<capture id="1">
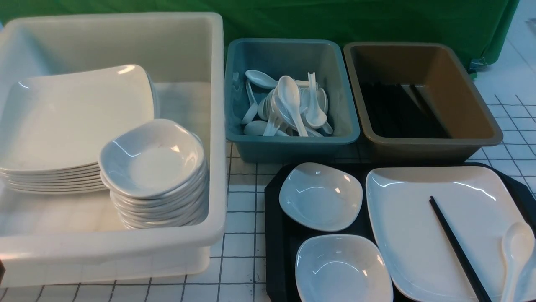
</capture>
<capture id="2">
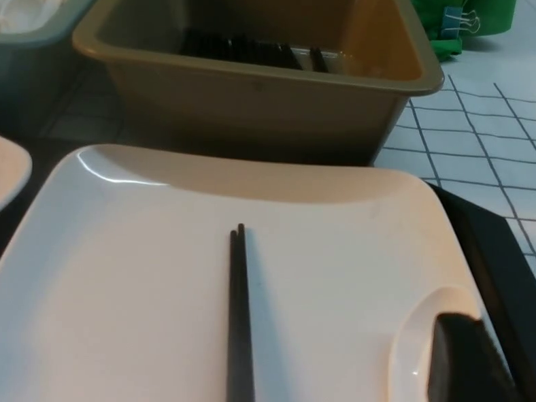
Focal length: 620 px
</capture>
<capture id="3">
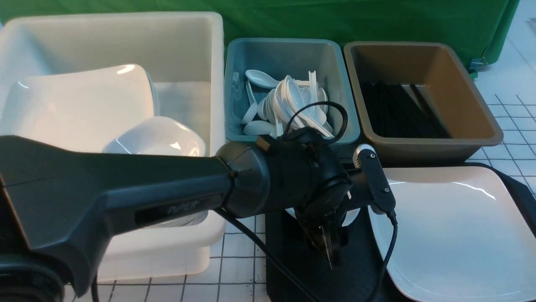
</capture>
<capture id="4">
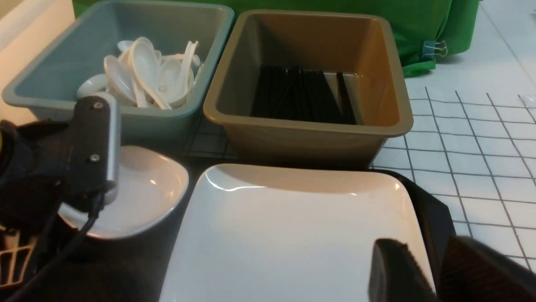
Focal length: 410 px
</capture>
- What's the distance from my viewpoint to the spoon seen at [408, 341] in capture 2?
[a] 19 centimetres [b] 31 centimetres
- b
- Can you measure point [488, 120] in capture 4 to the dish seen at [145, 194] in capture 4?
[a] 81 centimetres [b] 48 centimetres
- b
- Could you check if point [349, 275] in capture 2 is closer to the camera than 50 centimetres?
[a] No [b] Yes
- b
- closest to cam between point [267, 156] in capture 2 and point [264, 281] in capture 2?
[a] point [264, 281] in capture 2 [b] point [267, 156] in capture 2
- a
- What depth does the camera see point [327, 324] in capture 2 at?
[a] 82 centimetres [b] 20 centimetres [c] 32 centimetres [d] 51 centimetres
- c
